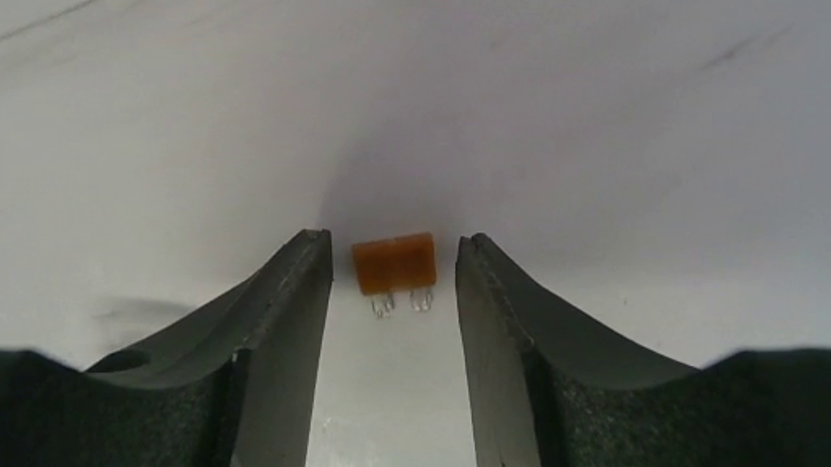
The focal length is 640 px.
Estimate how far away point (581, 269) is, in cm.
15.5
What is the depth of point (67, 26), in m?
0.137
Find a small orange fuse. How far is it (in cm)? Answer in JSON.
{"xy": [391, 266], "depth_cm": 14.9}
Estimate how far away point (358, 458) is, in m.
0.158
